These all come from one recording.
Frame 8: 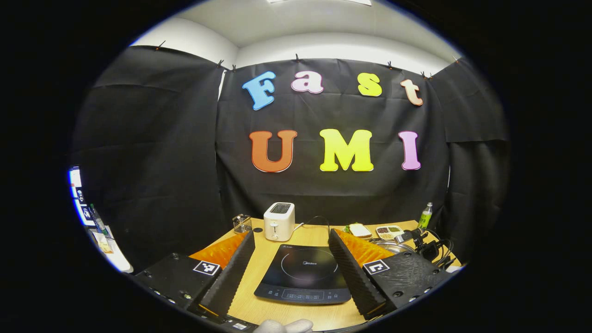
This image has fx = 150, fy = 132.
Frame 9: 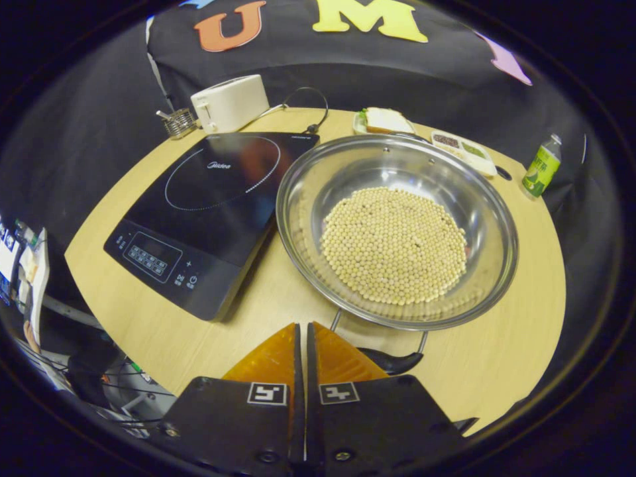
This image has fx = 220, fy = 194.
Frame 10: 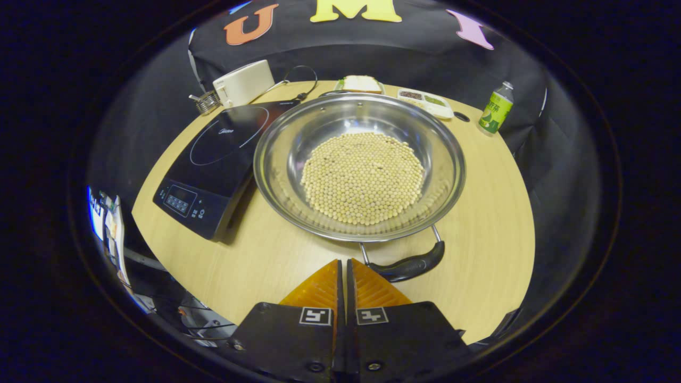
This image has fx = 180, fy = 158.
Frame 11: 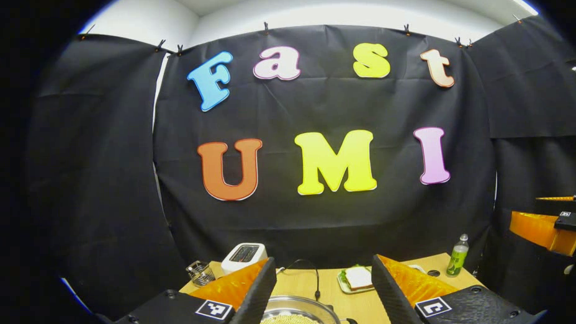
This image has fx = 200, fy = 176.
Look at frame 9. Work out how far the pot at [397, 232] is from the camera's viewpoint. I'd estimate 10.3 in.
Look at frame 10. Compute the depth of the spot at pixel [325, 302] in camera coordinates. The depth is 3.2 in.
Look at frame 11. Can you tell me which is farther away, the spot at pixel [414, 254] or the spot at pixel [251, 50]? The spot at pixel [251, 50], I'd say.
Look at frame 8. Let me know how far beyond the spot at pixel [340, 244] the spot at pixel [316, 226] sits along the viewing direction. 25.5 in farther.
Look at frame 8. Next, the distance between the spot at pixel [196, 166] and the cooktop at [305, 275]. Roughly 32.1 in in a straight line.
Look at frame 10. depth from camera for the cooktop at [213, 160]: About 9.3 in from the camera.
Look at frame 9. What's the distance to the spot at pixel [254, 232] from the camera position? Roughly 8.7 in from the viewpoint.
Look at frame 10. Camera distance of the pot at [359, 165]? It's roughly 9.9 in from the lens.
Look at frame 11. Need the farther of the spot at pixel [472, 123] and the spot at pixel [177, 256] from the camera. The spot at pixel [177, 256] is farther.
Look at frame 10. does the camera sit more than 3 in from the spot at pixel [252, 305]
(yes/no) yes
